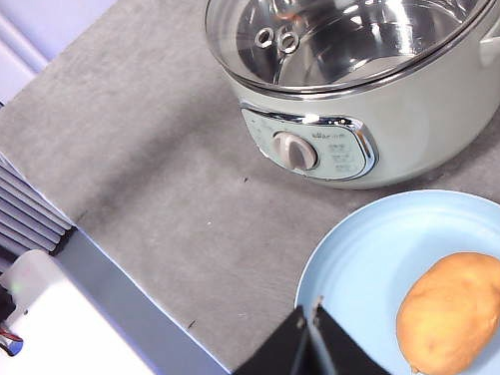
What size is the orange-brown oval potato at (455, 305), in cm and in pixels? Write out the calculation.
Physical span ≈ 9.2 cm
Opposite edges: (412, 370), (488, 257)
Span in pixels = √((488 - 412)² + (370 - 257)²) = 136 px
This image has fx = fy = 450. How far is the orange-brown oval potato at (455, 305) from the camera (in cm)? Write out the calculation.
Depth = focal length · physical span / span in pixels = 450 · 9.2 / 136 = 30.4 cm
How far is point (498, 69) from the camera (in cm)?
34.8
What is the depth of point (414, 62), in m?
0.295
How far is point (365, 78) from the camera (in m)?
0.300
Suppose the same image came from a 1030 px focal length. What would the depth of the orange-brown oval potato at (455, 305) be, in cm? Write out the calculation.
Depth = focal length · physical span / span in pixels = 1030 · 9.2 / 136 = 69.7 cm
